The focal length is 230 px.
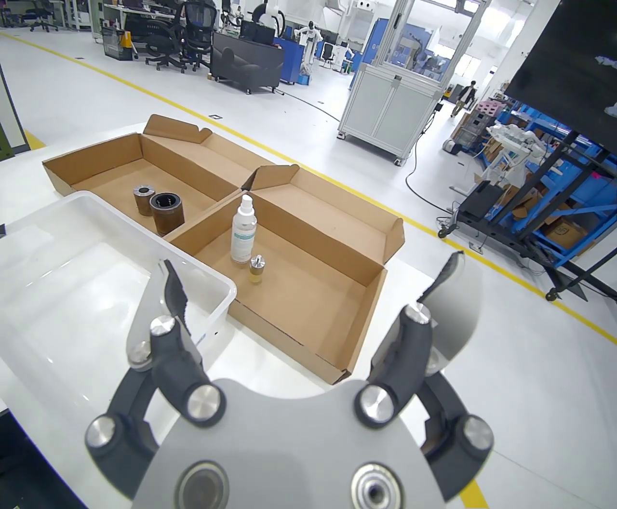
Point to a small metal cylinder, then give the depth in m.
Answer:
(141, 198), 0.428 m

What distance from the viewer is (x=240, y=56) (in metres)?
2.93

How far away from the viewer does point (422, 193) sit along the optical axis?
2.27m

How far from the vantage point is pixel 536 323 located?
139.8 cm

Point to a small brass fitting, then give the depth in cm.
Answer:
[255,271], 39.5 cm

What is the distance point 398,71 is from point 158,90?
8.441ft

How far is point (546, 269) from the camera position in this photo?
6.064 feet

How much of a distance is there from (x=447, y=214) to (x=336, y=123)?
198.1cm

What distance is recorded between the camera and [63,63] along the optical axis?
2.50m

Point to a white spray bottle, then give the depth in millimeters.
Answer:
(242, 231), 378 millimeters

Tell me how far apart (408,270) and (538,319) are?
167.3 cm

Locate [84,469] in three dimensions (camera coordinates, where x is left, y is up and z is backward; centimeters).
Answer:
(22.7, -23.6, -20.9)

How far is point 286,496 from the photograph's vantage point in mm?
42

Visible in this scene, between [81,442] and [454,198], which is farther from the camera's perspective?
[454,198]

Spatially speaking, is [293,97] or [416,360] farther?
[293,97]

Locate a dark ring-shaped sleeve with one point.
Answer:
(166, 211)

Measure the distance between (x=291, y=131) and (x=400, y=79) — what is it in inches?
47.16

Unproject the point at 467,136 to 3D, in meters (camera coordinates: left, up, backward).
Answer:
(-2.812, 1.841, -3.726)

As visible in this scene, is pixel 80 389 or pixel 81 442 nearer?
pixel 81 442

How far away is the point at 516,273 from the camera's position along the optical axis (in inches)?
68.33

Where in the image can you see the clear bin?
[194, 261]

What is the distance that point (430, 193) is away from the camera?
7.602 feet
